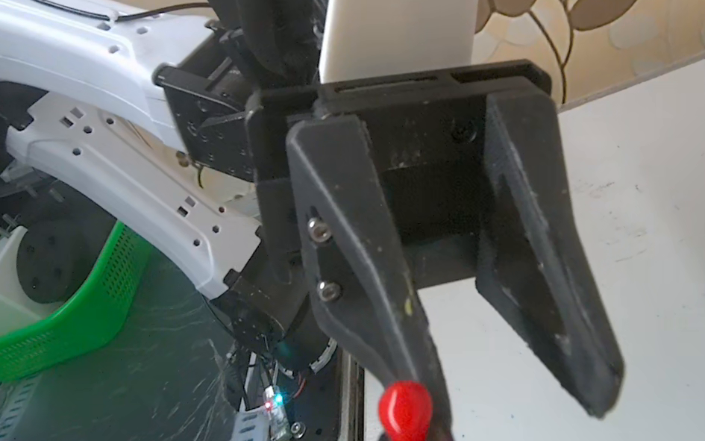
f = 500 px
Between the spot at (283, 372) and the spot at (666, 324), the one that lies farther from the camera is the spot at (283, 372).
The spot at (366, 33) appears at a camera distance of 15.2 centimetres.
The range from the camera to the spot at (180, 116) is 27.6 centimetres.
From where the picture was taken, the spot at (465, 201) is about 16.6 centimetres away.
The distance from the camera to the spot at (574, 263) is 11.6 centimetres.
